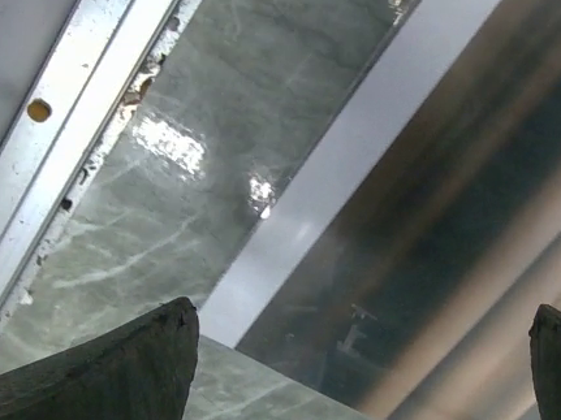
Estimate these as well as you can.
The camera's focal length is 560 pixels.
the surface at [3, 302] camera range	212 mm
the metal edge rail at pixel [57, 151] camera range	192 mm
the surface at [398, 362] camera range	198 mm
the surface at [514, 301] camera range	183 mm
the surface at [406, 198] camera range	173 mm
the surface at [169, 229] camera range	187 mm
